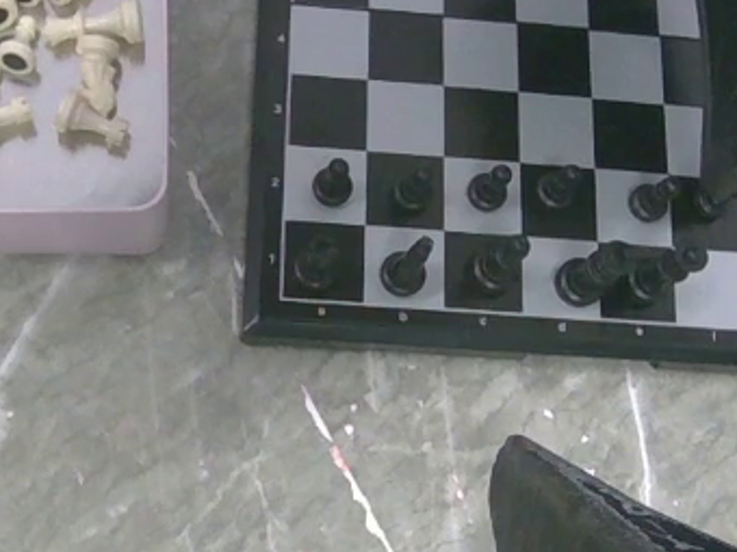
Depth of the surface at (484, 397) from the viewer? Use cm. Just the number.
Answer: 38.1
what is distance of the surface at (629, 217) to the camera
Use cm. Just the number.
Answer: 39.7
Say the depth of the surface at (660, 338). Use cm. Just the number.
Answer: 38.4
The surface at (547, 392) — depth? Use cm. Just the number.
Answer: 38.7
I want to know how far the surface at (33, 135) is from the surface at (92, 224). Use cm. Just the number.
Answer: 6.7
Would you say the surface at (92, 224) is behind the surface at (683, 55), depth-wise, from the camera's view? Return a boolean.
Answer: false
